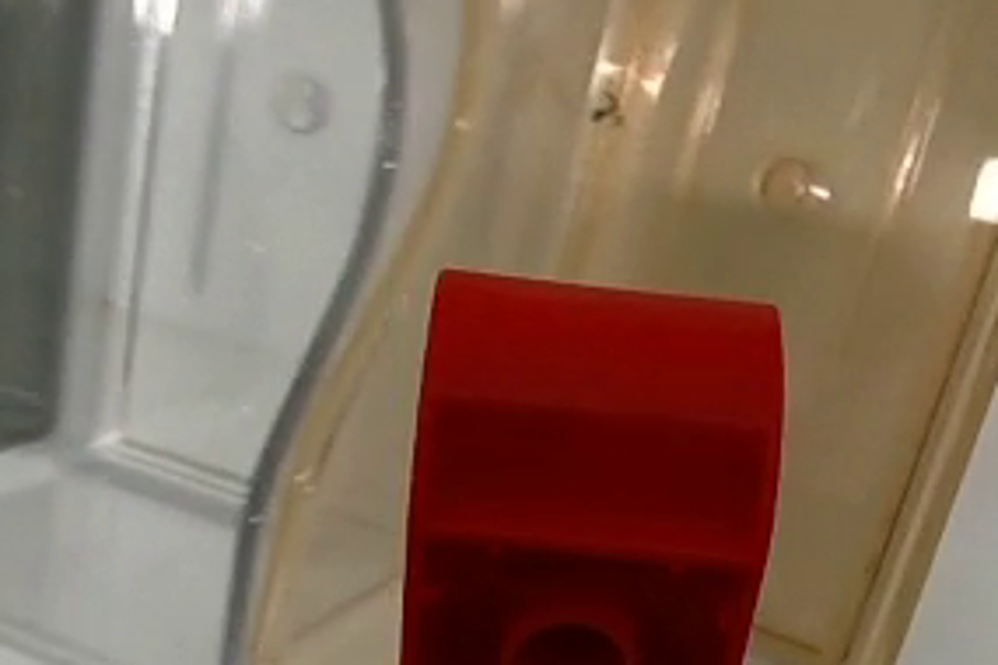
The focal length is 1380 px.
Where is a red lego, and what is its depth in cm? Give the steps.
Pixel: (600, 425)
Endpoints: (407, 547), (758, 586)
Size in the image = sqrt((758 - 407)^2 + (586 - 547)^2) = 353 px
Physical size ≈ 3.2 cm
Distance from the camera = focal length * physical size / size in the image = 1380 * 3.2 / 353 = 12.5 cm
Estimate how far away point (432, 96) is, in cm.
22.7
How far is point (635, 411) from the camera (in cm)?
11.9
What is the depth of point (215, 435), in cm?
25.8
